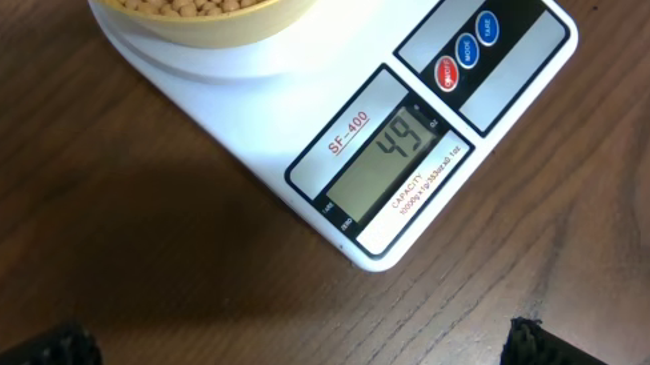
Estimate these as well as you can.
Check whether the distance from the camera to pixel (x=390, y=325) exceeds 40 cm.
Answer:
No.
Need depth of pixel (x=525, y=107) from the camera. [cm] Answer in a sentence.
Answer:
Its depth is about 19.9 cm.
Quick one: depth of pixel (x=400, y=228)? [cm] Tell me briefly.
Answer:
About 17.8 cm.
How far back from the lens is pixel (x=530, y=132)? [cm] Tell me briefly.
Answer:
About 20.3 cm from the camera.
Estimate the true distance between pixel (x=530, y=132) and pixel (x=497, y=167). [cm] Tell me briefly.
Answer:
Somewhere around 2.3 cm.
